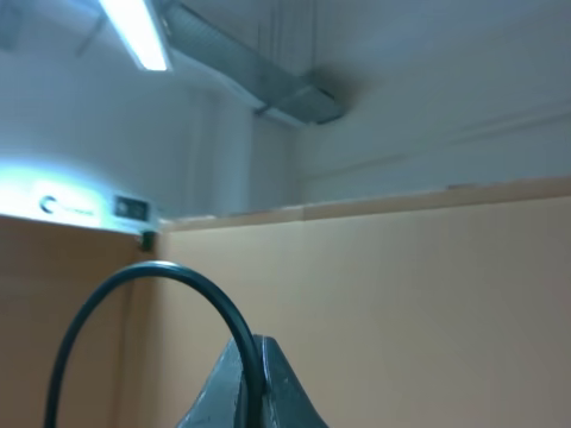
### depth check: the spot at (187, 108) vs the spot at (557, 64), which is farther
Depth comparison of the spot at (187, 108) and the spot at (557, 64): the farther is the spot at (187, 108).

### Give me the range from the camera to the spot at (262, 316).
The spot at (262, 316) sits 0.82 metres from the camera.

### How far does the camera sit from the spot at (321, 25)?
Relative to the camera, the spot at (321, 25) sits at a depth of 3.54 metres.

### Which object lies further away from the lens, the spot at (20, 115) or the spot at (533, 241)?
In terms of distance to the camera, between the spot at (20, 115) and the spot at (533, 241) the larger belongs to the spot at (20, 115).

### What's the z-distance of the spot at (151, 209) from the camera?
From the lens, the spot at (151, 209) is about 2.82 metres away.

